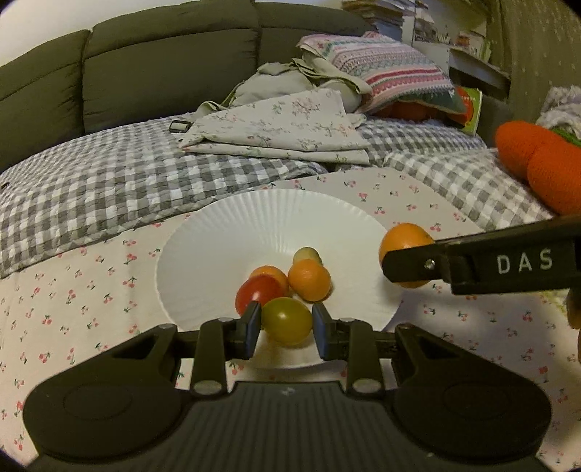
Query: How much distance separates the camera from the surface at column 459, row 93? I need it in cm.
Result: Roughly 59.2 centimetres from the viewpoint.
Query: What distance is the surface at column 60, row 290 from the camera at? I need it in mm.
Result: Its depth is about 228 millimetres.
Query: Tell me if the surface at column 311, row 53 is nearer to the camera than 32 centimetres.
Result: No.
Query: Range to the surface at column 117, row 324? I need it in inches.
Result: Around 8.1 inches.
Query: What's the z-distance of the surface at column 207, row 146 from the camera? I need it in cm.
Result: The camera is 37.0 centimetres from the surface at column 207, row 146.
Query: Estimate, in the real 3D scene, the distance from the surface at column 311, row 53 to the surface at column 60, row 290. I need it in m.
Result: ~0.766 metres
